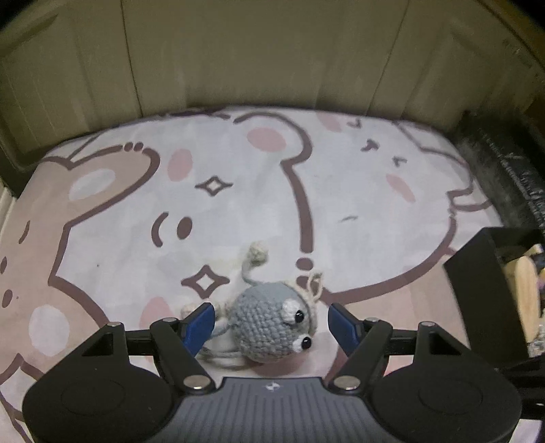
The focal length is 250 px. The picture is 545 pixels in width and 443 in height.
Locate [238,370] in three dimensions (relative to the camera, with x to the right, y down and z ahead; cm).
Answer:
(-2.7, 9.0, 16.2)

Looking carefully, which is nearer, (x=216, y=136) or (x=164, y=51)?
(x=164, y=51)

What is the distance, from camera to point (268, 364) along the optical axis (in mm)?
166

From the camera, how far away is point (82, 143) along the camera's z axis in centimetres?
25.4

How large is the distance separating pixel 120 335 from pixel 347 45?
0.347 meters

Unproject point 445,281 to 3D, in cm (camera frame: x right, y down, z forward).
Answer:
(17.6, 4.2, 22.3)

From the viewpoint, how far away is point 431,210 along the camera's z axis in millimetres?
273

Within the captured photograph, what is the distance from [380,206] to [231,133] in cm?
19.3

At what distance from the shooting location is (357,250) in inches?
8.92

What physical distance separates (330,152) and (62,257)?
1.059ft

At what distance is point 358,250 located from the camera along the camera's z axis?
0.226 metres

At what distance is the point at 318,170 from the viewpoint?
0.900 ft

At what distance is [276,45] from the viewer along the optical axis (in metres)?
0.242

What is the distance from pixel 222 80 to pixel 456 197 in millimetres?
355

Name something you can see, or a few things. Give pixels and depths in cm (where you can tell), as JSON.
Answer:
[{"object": "printed bed sheet", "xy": [238, 191], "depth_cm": 24.4}, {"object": "grey mouse toy", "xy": [273, 324]}]

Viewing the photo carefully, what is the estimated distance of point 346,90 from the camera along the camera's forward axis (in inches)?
11.76

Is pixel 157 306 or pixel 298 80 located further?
pixel 298 80

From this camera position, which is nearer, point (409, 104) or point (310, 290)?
point (310, 290)
